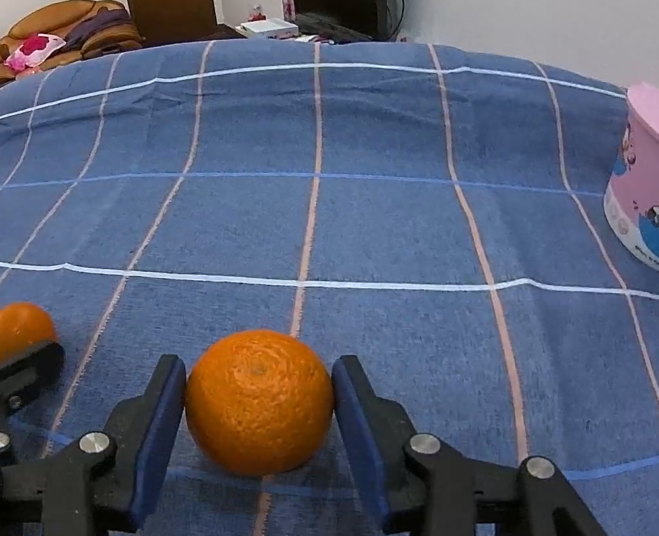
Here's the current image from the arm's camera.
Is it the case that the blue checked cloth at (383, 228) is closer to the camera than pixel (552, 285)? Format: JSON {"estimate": false}
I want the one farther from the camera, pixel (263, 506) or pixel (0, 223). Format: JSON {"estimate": "pixel (0, 223)"}
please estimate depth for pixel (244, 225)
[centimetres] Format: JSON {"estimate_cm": 21.3}
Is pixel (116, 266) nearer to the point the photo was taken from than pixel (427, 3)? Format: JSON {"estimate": true}
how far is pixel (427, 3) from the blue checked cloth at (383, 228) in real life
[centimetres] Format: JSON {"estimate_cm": 138.2}
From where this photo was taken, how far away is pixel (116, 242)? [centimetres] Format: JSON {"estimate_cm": 20.4}
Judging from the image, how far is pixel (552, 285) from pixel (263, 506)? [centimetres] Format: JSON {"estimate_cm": 16.3}
